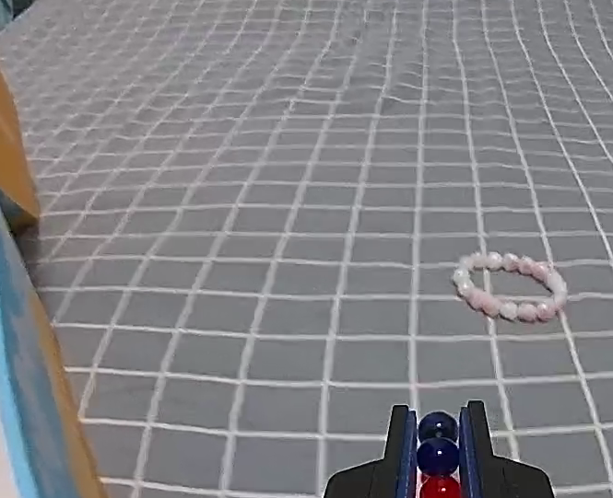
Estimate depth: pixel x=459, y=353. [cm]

About 32.5 centimeters

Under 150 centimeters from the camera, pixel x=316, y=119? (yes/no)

Yes

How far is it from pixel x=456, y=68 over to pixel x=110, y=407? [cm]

About 60.0 centimeters

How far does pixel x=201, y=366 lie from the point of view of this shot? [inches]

About 13.2 inches

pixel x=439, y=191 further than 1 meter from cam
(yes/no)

No

